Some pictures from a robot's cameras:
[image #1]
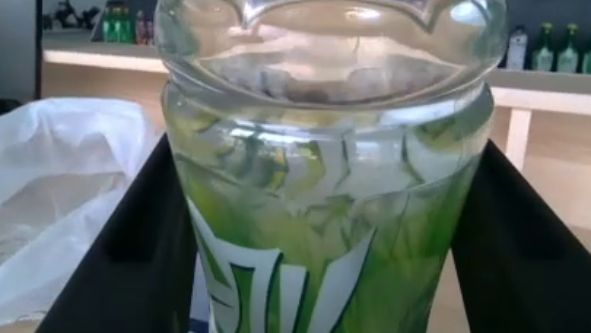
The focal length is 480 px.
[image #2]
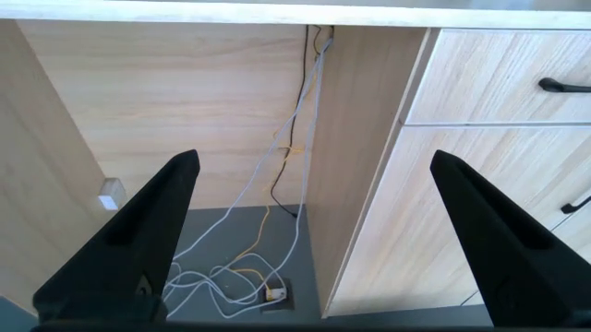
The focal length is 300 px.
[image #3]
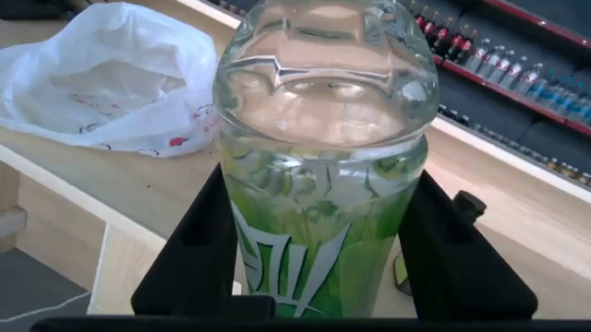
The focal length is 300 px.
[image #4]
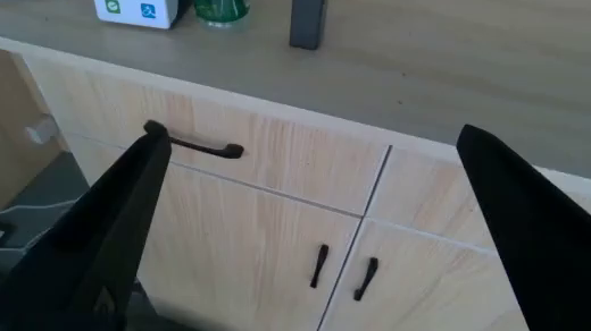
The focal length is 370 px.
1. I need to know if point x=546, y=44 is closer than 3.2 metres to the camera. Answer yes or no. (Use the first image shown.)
yes
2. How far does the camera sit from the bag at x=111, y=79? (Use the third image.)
approx. 0.540 metres
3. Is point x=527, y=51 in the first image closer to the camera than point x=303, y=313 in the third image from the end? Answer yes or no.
no
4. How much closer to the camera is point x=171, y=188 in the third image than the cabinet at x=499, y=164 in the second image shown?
0.111 metres
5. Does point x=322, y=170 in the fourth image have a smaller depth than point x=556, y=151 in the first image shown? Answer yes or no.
yes
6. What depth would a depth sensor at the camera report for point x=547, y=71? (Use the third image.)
approx. 1.701 metres
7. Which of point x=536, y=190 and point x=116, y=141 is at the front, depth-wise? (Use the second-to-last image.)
point x=116, y=141
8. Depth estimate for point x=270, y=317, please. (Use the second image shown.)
approx. 1.052 metres
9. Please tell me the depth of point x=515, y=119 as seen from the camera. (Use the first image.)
approx. 0.476 metres
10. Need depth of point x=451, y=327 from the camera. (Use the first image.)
approx. 0.416 metres
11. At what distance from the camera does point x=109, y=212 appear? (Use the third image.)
approx. 0.298 metres
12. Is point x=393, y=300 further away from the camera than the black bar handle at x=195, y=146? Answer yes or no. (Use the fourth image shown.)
yes
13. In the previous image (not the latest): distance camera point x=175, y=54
approx. 0.567 metres
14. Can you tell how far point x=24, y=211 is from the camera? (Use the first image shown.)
approx. 0.593 metres
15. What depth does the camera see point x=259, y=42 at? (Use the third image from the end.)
approx. 0.819 metres
